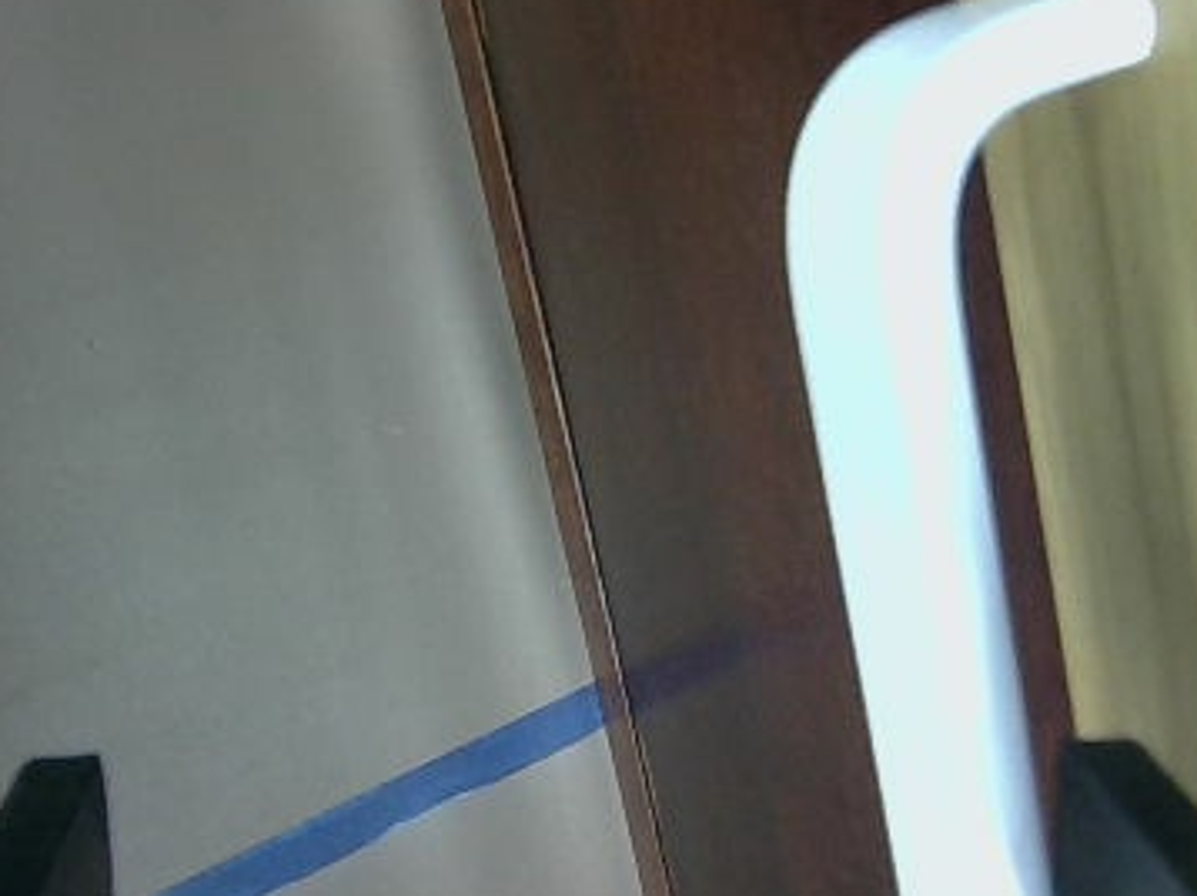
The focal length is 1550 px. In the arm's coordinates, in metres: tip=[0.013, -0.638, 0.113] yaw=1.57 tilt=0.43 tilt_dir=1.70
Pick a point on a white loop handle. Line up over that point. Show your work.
White loop handle: pixel (911, 526)
Spot straight below the gripper: (236, 523)
Error right in the picture ≈ 0.011 m
Error up in the picture ≈ 0.034 m
Picture right, in the arm's axes = (cos(yaw), sin(yaw)) = (cos(1.57), sin(1.57)) = (0.001, 1.000)
Picture up, in the arm's axes = (-sin(yaw), cos(yaw)) = (-1.000, 0.001)
Move = error right * picture right + error up * picture up = 0.011 * (0.001, 1.000) + 0.034 * (-1.000, 0.001) = (-0.034, 0.011) m
Goal = tip + move = (0.013, -0.638) + (-0.034, 0.011) = (-0.021, -0.627) m
Length of the move = sqrt((-0.034)^2 + 0.011^2) = 0.036 m
Lined up to begin with (within 0.02 m)? 0.036 >= 0.02, so no
